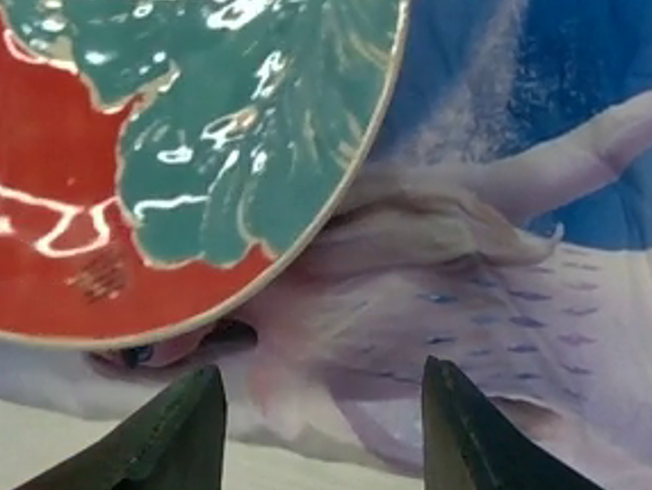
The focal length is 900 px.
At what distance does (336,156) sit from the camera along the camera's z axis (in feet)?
0.845

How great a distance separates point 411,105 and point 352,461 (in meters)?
0.137

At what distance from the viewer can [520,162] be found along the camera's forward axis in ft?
1.082

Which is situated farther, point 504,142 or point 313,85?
point 504,142

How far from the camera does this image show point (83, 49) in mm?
297

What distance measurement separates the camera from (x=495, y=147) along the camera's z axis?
1.098ft

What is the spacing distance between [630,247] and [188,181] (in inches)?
5.96

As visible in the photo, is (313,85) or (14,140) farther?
(14,140)

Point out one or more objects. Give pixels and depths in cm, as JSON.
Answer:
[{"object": "plate", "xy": [110, 12], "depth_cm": 29.3}]

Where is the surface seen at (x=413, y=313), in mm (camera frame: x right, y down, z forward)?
(33, 25, 334)

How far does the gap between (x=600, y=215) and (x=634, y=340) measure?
0.046 meters

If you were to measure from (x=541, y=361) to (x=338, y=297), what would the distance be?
0.266 feet

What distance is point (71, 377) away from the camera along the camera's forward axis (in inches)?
14.93

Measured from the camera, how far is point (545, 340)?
1.020 feet

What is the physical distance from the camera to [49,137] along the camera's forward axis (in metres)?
0.301

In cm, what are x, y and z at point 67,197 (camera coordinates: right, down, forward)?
(-8.4, -1.6, 29.8)

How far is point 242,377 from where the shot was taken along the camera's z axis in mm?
345

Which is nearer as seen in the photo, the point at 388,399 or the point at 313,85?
the point at 313,85
